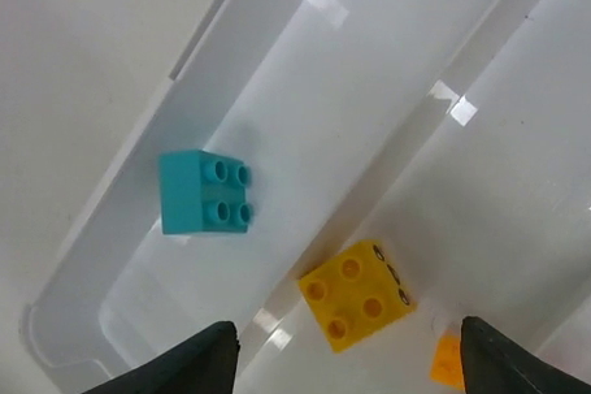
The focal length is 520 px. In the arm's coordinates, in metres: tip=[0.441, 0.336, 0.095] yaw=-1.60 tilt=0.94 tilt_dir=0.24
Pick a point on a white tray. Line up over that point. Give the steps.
White tray: at (512, 113)
Where the gripper would land: (386, 320)
Error right in the picture ~ 0.043 m
Error up in the picture ~ 0.072 m
Picture right, in the arm's axes = (cos(yaw), sin(yaw)) = (cos(-1.60), sin(-1.60)) = (-0.029, -1.000)
Picture up, in the arm's axes = (-sin(yaw), cos(yaw)) = (1.000, -0.029)
Move = error right * picture right + error up * picture up = 0.043 * (-0.029, -1.000) + 0.072 * (1.000, -0.029) = (0.071, -0.045) m
New position = tip + move = (0.441, 0.336) + (0.071, -0.045) = (0.512, 0.291) m
Length of the move = sqrt(0.071**2 + (-0.045)**2) = 0.084 m
Already lined up (within 0.02 m)? 0.084 >= 0.02, so no
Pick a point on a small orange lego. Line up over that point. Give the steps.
Small orange lego: at (356, 295)
Where the gripper would land: (386, 320)
Error right in the picture ~ -0.011 m
Error up in the picture ~ 0.009 m
Picture right, in the arm's axes = (cos(yaw), sin(yaw)) = (cos(-1.60), sin(-1.60)) = (-0.029, -1.000)
Picture up, in the arm's axes = (-sin(yaw), cos(yaw)) = (1.000, -0.029)
Move = error right * picture right + error up * picture up = -0.011 * (-0.029, -1.000) + 0.009 * (1.000, -0.029) = (0.009, 0.011) m
New position = tip + move = (0.441, 0.336) + (0.009, 0.011) = (0.450, 0.347) m
Length of the move = sqrt(0.009**2 + 0.011**2) = 0.014 m
Already lined up (within 0.02 m)? 0.014 < 0.02, so yes
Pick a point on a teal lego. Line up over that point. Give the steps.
Teal lego: at (203, 185)
Where the gripper would land: (386, 320)
Error right in the picture ~ -0.068 m
Error up in the picture ~ 0.050 m
Picture right, in the arm's axes = (cos(yaw), sin(yaw)) = (cos(-1.60), sin(-1.60)) = (-0.029, -1.000)
Picture up, in the arm's axes = (-sin(yaw), cos(yaw)) = (1.000, -0.029)
Move = error right * picture right + error up * picture up = -0.068 * (-0.029, -1.000) + 0.050 * (1.000, -0.029) = (0.052, 0.067) m
New position = tip + move = (0.441, 0.336) + (0.052, 0.067) = (0.493, 0.403) m
Length of the move = sqrt(0.052**2 + 0.067**2) = 0.085 m
Already lined up (within 0.02 m)? 0.085 >= 0.02, so no
